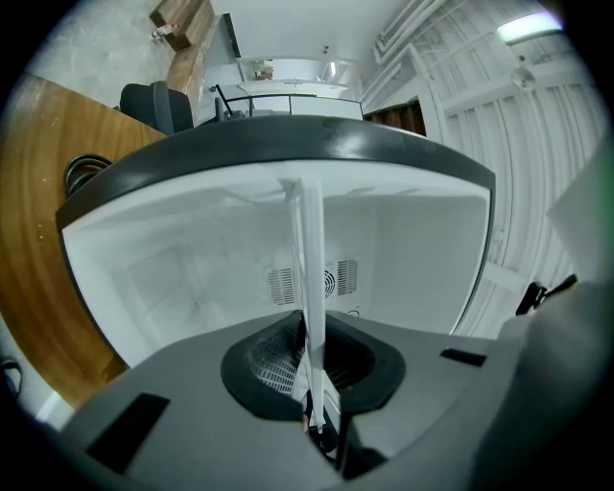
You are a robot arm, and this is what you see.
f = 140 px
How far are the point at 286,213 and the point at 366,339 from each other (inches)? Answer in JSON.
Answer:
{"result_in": 7.9}
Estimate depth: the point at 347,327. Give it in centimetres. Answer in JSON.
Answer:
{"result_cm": 7.6}
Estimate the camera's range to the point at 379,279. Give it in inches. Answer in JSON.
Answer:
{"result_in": 11.4}
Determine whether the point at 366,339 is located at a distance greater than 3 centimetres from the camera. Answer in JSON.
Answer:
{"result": true}
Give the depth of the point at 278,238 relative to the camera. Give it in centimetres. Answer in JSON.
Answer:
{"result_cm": 23.4}
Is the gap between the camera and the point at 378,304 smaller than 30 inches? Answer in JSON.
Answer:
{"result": true}
